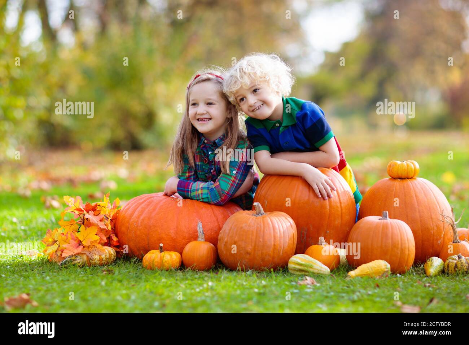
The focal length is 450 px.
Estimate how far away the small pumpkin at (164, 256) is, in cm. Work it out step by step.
Opposite edges: (142, 259), (182, 259)
Real span ≈ 27.8 cm
Span in the image = 182 − 142 = 40 px
Depth = focal length × real span / span in the image = 450 × 27.8 / 40 = 312.8 cm
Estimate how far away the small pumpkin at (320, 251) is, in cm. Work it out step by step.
Opposite edges: (308, 247), (338, 267)
Real span ≈ 24.8 cm
Span in the image = √((338 − 308)² + (267 − 247)²) = 36 px
Depth = focal length × real span / span in the image = 450 × 24.8 / 36 = 310.0 cm
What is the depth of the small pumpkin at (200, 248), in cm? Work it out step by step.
Opposite edges: (198, 220), (198, 270)
Real span ≈ 35.6 cm
Span in the image = 270 − 220 = 50 px
Depth = focal length × real span / span in the image = 450 × 35.6 / 50 = 320.4 cm
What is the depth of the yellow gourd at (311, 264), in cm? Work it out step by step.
Opposite edges: (287, 268), (330, 270)
Real span ≈ 28.3 cm
Span in the image = √((330 − 287)² + (270 − 268)²) = 43 px
Depth = focal length × real span / span in the image = 450 × 28.3 / 43 = 296.2 cm
